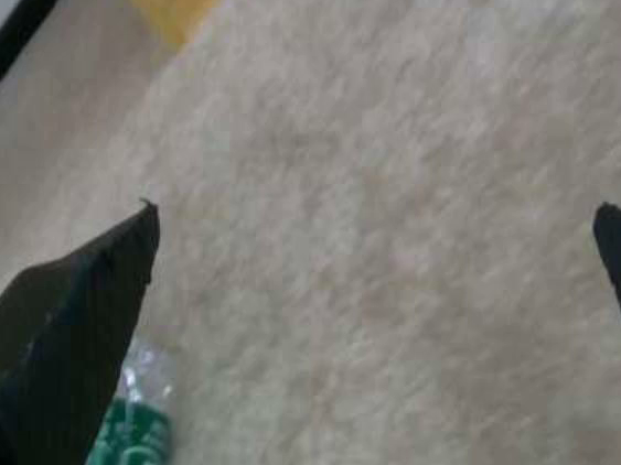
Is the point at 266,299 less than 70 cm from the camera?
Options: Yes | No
Yes
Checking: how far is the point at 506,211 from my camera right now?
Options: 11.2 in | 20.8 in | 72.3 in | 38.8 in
11.2 in
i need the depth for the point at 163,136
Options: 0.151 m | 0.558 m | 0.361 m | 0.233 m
0.558 m
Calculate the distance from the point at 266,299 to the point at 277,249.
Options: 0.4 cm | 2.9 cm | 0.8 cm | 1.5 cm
2.9 cm
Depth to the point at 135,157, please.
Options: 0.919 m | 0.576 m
0.576 m
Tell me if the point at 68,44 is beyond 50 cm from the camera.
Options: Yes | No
Yes
